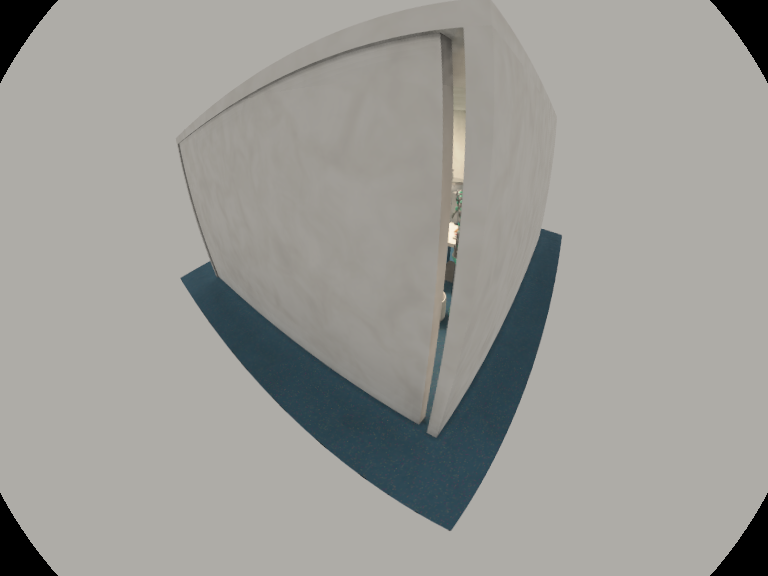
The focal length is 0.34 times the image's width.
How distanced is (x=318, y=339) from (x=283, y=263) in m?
0.824

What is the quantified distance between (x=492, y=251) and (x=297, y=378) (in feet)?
7.616

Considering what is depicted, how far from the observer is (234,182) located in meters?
2.080

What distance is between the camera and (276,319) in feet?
10.102

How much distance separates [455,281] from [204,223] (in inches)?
162.87

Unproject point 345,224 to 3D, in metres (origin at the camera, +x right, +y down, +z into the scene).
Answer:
(-0.213, -0.352, 1.415)

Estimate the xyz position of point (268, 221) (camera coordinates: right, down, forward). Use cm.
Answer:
(-95.4, -54.9, 197.7)

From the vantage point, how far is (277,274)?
236.0 cm

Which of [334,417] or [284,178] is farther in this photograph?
[334,417]

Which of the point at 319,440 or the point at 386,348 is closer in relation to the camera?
the point at 386,348

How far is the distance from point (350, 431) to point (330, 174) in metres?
2.049

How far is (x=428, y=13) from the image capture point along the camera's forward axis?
545 millimetres

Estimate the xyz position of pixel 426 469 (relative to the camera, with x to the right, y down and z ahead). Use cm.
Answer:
(34.6, 147.9, 176.5)

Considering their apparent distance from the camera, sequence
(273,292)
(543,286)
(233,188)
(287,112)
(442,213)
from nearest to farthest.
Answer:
(442,213) < (287,112) < (233,188) < (273,292) < (543,286)

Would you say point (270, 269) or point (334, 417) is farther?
point (270, 269)

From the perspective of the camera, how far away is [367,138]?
1039mm

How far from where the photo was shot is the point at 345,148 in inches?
44.89

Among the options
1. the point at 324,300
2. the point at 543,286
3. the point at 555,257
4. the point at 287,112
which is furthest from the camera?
the point at 555,257

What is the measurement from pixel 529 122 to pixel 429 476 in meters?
2.622

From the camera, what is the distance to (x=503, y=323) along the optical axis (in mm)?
3104

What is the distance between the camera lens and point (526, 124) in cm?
113.0

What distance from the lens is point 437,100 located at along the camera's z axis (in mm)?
770

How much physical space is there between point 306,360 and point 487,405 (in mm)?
1975
